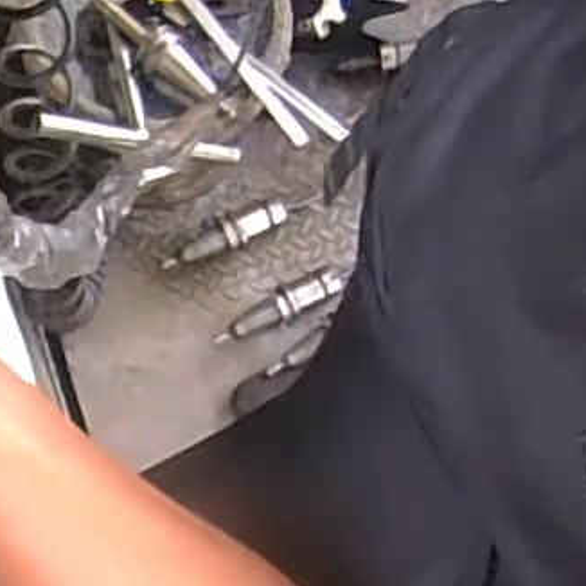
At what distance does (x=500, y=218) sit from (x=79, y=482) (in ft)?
0.662

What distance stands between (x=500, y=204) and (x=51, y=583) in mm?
236

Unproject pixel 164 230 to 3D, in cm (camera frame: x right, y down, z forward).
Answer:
(-18.3, -8.8, 140.2)

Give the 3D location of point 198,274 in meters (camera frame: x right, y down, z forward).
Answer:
(-0.134, -0.027, 1.402)

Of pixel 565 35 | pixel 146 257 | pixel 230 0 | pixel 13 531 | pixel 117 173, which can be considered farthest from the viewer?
pixel 146 257

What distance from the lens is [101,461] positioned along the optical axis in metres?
0.371

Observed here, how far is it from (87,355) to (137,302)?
101 millimetres

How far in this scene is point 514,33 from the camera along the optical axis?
1.605 ft

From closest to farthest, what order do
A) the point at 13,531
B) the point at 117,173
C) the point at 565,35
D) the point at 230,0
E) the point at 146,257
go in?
1. the point at 13,531
2. the point at 565,35
3. the point at 117,173
4. the point at 230,0
5. the point at 146,257

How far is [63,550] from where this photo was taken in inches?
13.67

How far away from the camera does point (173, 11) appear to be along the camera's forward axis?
1118 millimetres

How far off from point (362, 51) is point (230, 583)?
45.08 inches

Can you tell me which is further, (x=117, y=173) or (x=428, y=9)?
(x=428, y=9)

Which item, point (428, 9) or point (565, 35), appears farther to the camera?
point (428, 9)

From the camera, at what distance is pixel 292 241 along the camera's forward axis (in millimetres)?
1425

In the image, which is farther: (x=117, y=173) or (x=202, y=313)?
(x=202, y=313)

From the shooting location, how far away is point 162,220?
1404 millimetres

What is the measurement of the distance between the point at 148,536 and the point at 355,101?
1121 millimetres

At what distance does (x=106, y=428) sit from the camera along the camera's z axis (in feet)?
4.384

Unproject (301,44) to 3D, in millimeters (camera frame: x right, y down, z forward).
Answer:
(9, -343, 1389)

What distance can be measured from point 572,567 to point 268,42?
0.870 m

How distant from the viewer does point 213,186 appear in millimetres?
1422

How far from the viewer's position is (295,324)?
139.3cm
